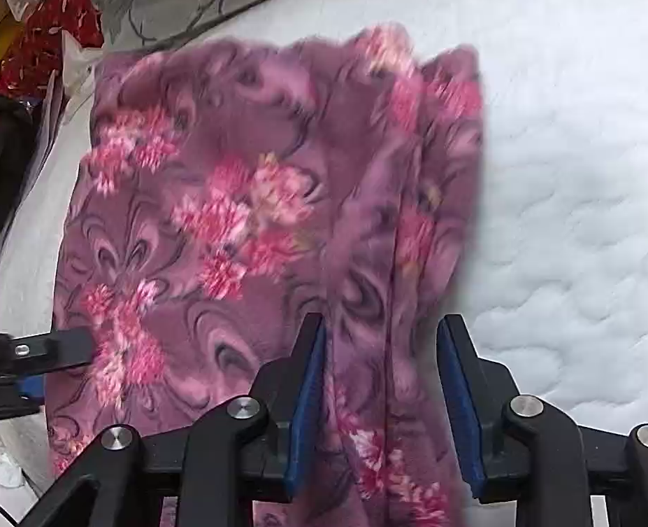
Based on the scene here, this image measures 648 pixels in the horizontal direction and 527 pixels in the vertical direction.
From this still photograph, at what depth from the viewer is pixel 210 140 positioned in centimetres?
17.8

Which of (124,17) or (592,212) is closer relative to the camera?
(592,212)

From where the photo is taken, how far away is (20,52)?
2.182 feet

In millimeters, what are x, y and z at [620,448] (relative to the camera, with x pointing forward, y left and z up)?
(63, -55, -38)

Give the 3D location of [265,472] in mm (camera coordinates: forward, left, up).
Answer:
(71, 11, -38)

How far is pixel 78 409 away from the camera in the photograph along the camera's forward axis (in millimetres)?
171

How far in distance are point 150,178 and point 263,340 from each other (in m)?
0.102

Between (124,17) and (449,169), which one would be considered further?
(124,17)

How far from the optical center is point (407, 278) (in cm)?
11.7

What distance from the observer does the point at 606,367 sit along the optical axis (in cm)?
10.3

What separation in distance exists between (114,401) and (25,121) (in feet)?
2.299

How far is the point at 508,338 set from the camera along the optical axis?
122 mm

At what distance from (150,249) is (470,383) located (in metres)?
0.143

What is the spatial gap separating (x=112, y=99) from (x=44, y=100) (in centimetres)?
68.9

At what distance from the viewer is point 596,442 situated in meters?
0.066

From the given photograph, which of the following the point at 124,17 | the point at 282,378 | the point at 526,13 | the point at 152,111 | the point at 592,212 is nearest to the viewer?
the point at 282,378

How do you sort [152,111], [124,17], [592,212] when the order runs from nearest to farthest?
[592,212]
[152,111]
[124,17]

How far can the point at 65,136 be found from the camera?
544mm

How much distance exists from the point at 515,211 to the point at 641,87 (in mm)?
71

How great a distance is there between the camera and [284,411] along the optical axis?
0.084m

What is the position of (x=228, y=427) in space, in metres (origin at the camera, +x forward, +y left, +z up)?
(0.077, 0.019, -0.031)

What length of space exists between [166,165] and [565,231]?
0.167 metres

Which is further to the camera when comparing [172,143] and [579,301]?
[172,143]
